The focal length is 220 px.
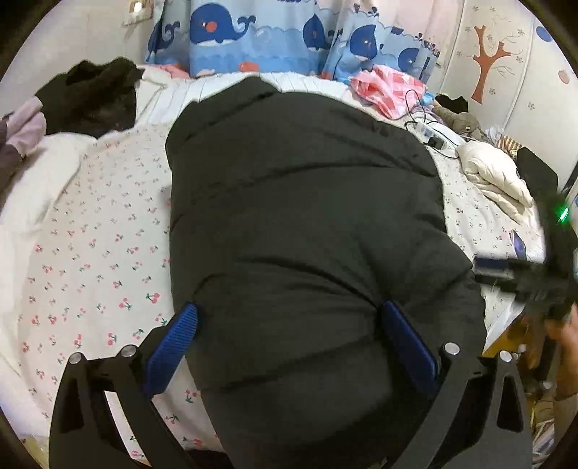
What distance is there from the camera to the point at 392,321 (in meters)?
0.09

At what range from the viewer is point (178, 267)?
0.12 metres

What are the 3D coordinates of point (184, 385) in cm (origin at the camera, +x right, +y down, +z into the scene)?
(-8.8, 12.0, 14.0)

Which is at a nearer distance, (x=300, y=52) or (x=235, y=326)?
(x=235, y=326)

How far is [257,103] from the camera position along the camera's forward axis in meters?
0.17

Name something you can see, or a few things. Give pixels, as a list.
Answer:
- cherry-print bedsheet (98, 238)
- puffy black quilted jacket (307, 224)

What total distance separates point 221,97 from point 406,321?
0.25 m

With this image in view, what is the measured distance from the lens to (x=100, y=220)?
0.798 ft

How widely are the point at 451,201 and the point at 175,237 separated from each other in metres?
0.48

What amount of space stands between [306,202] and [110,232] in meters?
0.29

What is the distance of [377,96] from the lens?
698 millimetres

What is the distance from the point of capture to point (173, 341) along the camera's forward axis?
0.08m

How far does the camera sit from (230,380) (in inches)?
3.14

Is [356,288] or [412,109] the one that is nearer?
[356,288]

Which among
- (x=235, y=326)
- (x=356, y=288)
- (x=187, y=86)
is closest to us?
(x=235, y=326)

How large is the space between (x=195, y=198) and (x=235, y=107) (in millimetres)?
105

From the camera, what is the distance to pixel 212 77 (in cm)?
69.5

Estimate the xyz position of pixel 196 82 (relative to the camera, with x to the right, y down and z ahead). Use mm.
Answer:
(-370, -630, 649)
